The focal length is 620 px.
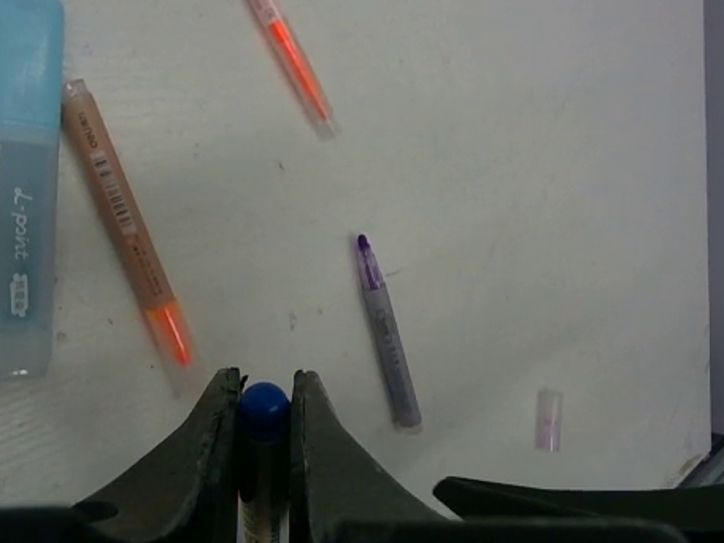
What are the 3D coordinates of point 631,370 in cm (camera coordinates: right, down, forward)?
(20.7, 7.7, 49.3)

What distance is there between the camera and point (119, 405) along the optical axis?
0.215 m

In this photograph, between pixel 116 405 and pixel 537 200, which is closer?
pixel 116 405

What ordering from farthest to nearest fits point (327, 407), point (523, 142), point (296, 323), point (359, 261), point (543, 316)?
point (543, 316), point (523, 142), point (359, 261), point (296, 323), point (327, 407)

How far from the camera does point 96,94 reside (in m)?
0.204

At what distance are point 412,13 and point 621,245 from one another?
0.255 meters

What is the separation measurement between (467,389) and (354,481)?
11.03 inches

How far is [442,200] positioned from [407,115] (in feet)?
0.161

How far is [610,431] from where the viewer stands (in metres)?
0.477

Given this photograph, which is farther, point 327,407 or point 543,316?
point 543,316

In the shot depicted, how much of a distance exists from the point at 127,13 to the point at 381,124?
126 mm

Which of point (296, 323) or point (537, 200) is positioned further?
point (537, 200)

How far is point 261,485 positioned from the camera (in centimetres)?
12.8

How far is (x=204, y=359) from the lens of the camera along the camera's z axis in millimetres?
238

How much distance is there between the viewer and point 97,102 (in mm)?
204

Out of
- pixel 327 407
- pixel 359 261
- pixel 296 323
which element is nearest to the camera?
pixel 327 407

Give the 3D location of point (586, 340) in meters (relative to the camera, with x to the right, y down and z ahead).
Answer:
(0.155, 0.048, 0.441)

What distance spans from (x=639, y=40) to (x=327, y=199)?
1.044 feet

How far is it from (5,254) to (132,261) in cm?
4.3

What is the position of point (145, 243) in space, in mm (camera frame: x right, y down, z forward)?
(-76, -10, 210)

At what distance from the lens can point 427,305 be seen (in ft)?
1.069

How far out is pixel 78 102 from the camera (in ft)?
0.629

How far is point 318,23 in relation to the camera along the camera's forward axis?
0.266m
